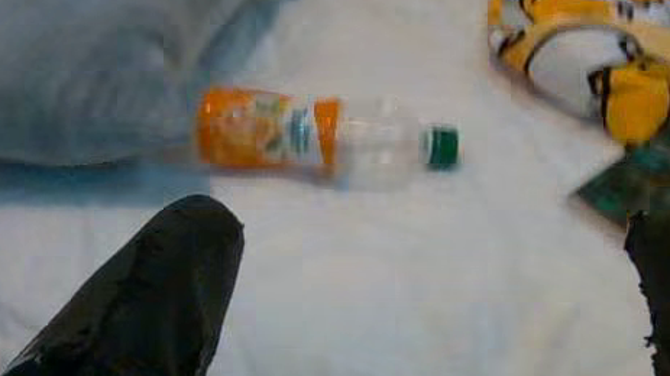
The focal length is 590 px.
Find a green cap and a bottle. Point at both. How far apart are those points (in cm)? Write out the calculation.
Green cap: at (444, 136), depth ≈ 41.6 cm
Bottle: at (368, 143), depth ≈ 40.4 cm
Difference in the image plane ≈ 5.4 cm
Depth difference = 41.6 − 40.4 = 1.2 cm
Distance = √(difference in the image plane² + depth difference²) = √(5.4² + 1.2²) = 5.5 cm
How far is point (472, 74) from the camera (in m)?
0.533
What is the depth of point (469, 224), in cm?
38.8
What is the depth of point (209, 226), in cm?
9.2
